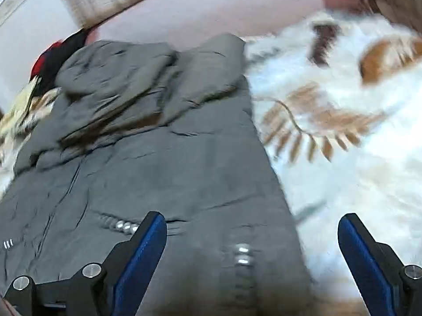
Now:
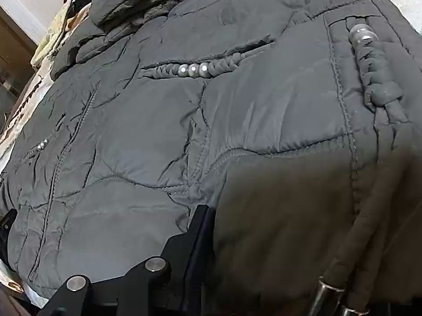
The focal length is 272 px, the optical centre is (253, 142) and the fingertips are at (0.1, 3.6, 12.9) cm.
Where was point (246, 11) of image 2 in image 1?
[170, 177]
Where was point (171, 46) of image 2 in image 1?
[112, 195]
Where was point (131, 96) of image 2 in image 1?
[83, 236]
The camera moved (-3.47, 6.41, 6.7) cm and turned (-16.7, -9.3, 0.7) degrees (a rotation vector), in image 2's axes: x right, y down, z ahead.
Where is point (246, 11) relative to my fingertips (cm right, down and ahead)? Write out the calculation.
Same point in image 1: (170, 177)
Lens distortion: too large to triangulate
Depth by eye: about 20.0 cm
Right of the camera: about -0.5 cm
Down from the camera: about -10.6 cm
From the fingertips = (right, down, depth) - fingertips = (-0.5, -10.6, 20.0) - (0.1, 3.6, 12.9) = (-0.6, -14.2, 7.1) cm
Would closing now pinch that exact spot? no
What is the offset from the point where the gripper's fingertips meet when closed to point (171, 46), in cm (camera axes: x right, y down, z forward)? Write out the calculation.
Same point in image 1: (112, 195)
Lens distortion: too large to triangulate
Depth by eye: about 22.4 cm
Right of the camera: about -7.3 cm
Down from the camera: about -8.6 cm
From the fingertips = (right, down, depth) - fingertips = (-7.3, -8.6, 22.4) - (0.1, 3.6, 12.9) = (-7.4, -12.2, 9.5) cm
Would closing now pinch that exact spot? no
